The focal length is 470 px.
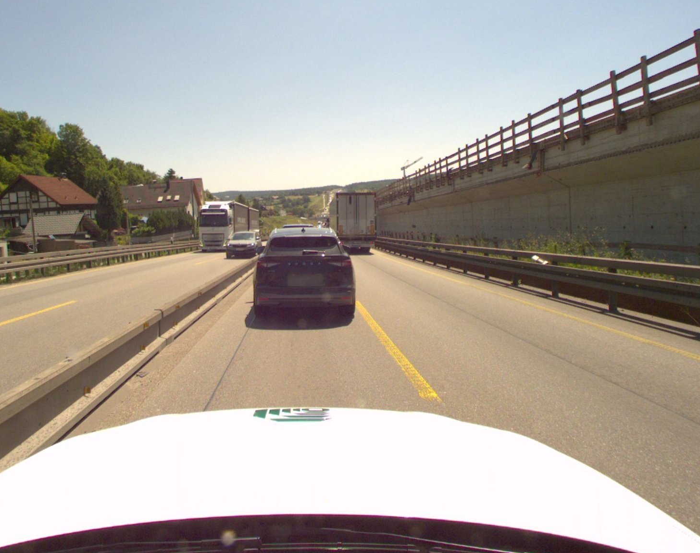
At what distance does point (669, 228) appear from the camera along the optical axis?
14.0 meters

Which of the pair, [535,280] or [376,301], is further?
[535,280]

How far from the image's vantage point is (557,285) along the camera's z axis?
1287 centimetres

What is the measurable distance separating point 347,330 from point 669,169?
1107 centimetres

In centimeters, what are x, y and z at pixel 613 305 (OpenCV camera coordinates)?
(530, 52, 1061)

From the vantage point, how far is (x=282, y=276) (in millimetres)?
7527

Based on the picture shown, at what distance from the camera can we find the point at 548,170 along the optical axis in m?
17.6

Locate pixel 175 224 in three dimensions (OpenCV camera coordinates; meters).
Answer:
(-24.11, -7.03, 60.75)

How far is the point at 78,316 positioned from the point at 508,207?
20019mm

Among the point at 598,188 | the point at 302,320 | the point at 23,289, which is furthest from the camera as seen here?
the point at 598,188

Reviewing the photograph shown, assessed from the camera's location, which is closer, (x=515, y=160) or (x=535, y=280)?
(x=535, y=280)

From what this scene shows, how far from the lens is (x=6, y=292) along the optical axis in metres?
11.9

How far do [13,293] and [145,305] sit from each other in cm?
507

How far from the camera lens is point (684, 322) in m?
8.90

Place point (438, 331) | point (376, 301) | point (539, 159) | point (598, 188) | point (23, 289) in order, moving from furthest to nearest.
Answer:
point (539, 159) > point (598, 188) > point (23, 289) > point (376, 301) > point (438, 331)

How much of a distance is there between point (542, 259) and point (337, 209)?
1953cm

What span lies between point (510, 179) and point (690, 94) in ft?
30.3

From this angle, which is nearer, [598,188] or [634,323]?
[634,323]

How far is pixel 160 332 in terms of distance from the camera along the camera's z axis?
6.24 meters

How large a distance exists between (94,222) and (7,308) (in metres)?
52.1

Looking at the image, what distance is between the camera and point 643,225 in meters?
14.9

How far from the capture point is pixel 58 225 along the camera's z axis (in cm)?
4710

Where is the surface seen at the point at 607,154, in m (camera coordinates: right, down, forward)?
(7.30, -3.56, 14.44)
